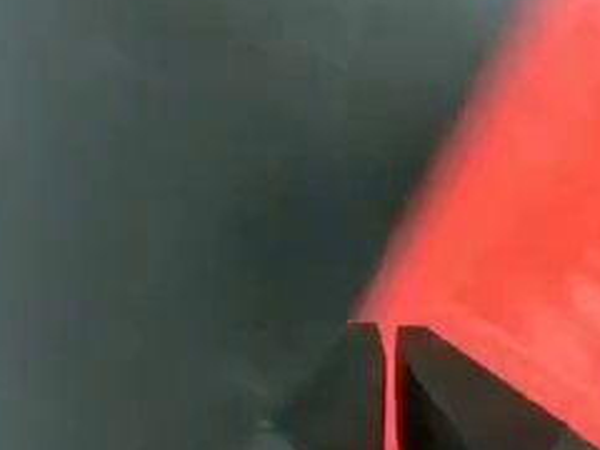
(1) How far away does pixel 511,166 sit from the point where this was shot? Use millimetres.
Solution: The depth is 166 mm.
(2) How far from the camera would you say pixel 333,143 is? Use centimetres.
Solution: 17.2 cm or so.
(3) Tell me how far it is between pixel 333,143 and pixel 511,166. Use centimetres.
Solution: Roughly 3.7 cm in a straight line.
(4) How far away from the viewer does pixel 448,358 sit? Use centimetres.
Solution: I'd estimate 9.2 cm.
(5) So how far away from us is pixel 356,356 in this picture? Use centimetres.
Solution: Around 9.3 cm.
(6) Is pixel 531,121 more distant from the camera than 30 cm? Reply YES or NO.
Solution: NO
